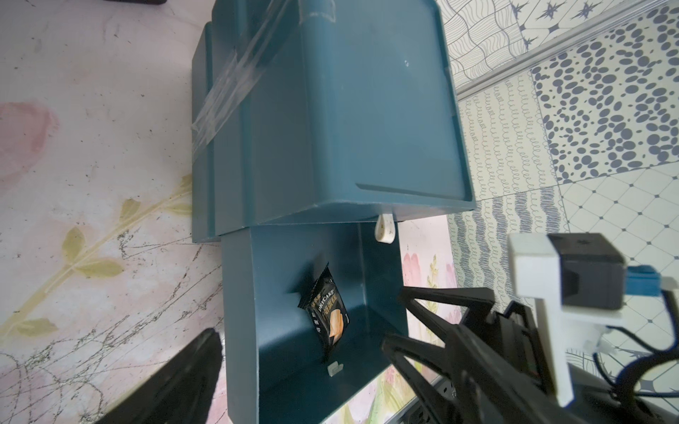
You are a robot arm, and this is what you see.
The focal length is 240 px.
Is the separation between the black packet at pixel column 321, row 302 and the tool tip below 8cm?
No
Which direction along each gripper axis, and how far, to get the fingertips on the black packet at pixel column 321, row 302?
1.4cm left, then 11.8cm down, then 12.6cm forward
